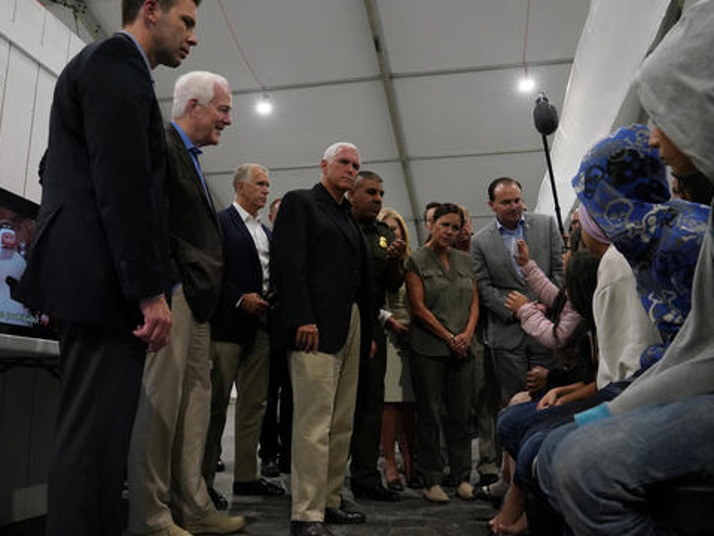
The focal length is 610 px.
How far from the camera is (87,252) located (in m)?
1.26

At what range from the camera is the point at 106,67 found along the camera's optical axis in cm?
132

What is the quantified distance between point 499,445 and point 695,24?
275 cm

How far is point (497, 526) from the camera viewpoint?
2111 mm

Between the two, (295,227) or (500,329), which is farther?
(500,329)

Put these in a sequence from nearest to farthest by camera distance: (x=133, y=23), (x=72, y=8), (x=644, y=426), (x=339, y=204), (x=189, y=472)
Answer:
(x=644, y=426)
(x=133, y=23)
(x=189, y=472)
(x=339, y=204)
(x=72, y=8)

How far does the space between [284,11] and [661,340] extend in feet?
17.5

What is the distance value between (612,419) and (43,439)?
2372mm

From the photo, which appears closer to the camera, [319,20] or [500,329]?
[500,329]

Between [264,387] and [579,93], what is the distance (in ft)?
11.2

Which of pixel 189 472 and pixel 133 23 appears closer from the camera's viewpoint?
pixel 133 23

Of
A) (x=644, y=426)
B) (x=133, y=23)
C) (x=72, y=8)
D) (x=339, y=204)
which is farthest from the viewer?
(x=72, y=8)

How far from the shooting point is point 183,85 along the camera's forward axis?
2310mm

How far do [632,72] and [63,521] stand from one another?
3993 mm

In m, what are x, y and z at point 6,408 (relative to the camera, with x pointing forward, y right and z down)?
(2.31, -1.33, 0.53)

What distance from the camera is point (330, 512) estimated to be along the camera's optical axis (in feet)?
7.67

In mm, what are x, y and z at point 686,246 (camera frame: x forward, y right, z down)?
(1101, 601, -39)

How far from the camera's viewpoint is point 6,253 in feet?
6.83

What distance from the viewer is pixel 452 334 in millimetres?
3173

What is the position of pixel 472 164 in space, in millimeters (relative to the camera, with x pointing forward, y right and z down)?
(7606, 1450, -1299)

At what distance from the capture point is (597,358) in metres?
1.88

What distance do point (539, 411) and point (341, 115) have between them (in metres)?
5.76

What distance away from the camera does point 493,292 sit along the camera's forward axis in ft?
10.8
